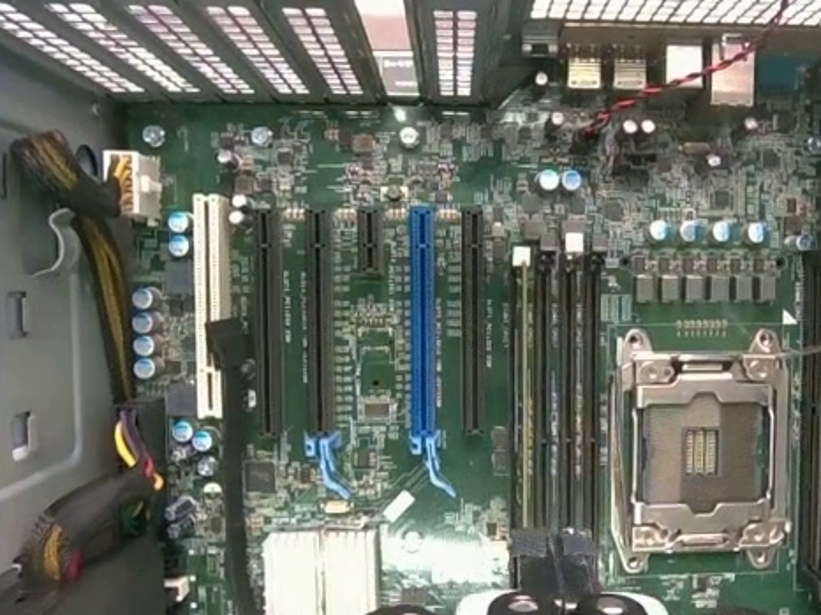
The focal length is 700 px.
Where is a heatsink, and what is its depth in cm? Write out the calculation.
Location: (321, 577)
Edges: (264, 584), (379, 580)
Apparent size = sqrt((379 - 264)**2 + (584 - 580)**2) = 115 px
Physical size ~ 4.5 cm
Depth = focal length * physical size / apparent size = 700 * 4.5 / 115 = 27.4 cm
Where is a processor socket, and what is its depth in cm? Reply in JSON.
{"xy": [700, 450], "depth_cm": 29.2}
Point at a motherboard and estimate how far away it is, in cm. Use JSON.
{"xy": [386, 365], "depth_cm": 28.3}
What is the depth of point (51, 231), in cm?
23.2
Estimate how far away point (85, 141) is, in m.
0.255
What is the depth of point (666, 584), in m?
0.295
